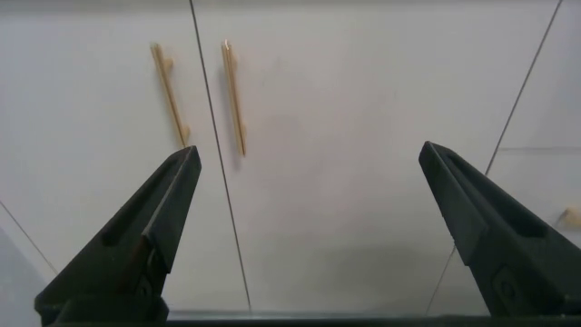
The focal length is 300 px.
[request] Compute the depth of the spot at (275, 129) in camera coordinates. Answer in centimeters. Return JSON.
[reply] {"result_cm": 40.5}
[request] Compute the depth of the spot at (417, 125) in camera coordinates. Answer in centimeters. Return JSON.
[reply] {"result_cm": 39.9}
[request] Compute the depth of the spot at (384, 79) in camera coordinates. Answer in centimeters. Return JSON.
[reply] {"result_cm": 36.1}
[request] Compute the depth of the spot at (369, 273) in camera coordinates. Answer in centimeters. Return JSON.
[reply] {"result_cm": 61.0}
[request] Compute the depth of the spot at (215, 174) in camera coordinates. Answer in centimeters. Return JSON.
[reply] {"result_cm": 45.5}
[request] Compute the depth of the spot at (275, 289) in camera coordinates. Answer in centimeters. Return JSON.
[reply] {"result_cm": 65.5}
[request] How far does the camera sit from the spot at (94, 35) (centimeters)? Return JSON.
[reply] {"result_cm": 32.9}
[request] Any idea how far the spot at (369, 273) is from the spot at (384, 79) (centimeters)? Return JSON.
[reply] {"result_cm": 41.6}
